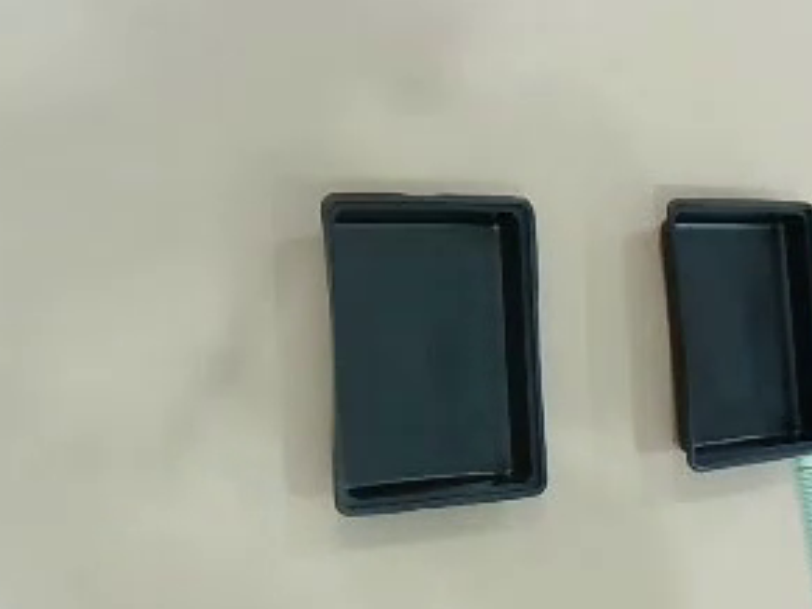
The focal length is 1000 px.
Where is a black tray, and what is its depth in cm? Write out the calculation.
Position in the image: (431, 275)
Opposite edges: (429, 196), (440, 503)
Size in pixels = sqrt((440 - 429)**2 + (503 - 196)**2) = 307 px
True size ~ 18.9 cm
Distance from the camera = focal length * true size / size in pixels = 1000 * 18.9 / 307 = 61.6 cm
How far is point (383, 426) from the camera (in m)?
0.623
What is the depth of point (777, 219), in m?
0.734
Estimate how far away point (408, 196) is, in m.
0.595
